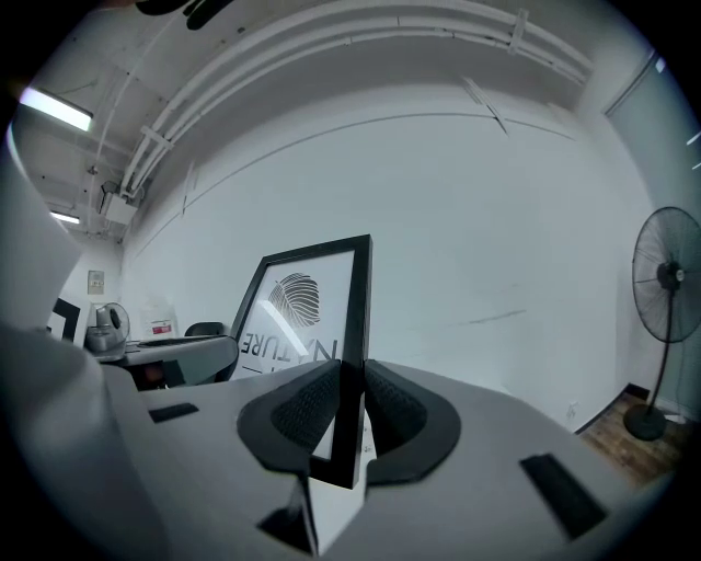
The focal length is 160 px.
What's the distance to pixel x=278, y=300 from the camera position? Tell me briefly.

About 15.6 centimeters.

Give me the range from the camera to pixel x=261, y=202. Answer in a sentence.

Its depth is about 83.7 centimeters.

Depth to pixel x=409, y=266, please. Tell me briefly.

Looks like 64.0 centimeters.

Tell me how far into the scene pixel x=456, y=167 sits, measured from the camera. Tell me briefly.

Somewhere near 60.4 centimeters.

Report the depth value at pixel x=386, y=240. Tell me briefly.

Close to 66.7 centimeters.

